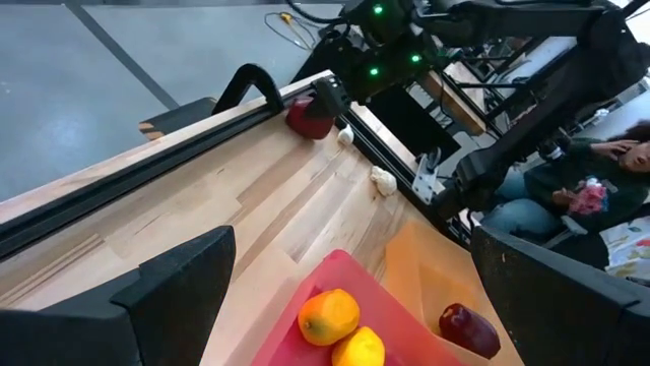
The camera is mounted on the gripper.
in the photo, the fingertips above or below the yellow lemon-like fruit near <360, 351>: above
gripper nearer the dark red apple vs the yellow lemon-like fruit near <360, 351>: the yellow lemon-like fruit
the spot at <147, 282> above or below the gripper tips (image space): below
